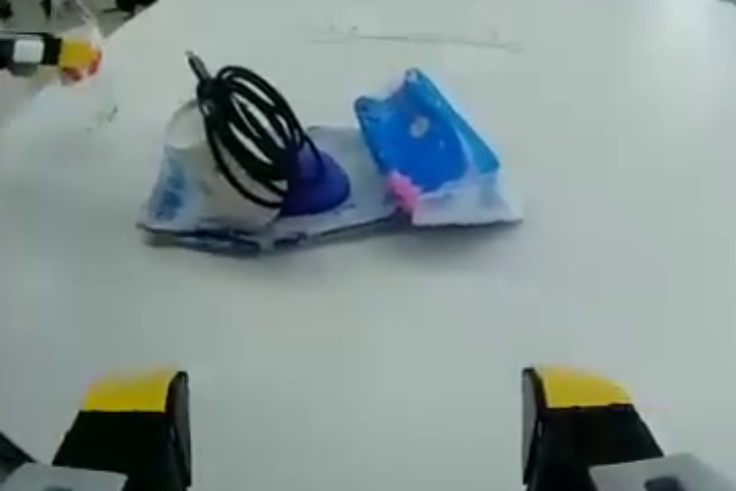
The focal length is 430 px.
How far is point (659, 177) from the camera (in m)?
0.313
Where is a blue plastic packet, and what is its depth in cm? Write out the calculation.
Location: (440, 171)
Edges: (387, 185), (479, 137)
Size in the image = sqrt((479 - 387)^2 + (185 - 137)^2) = 104 px
True size ≈ 7.1 cm
Distance = focal length * true size / size in the image = 430 * 7.1 / 104 = 29.4 cm
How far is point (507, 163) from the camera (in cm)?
34.2
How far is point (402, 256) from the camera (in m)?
0.284
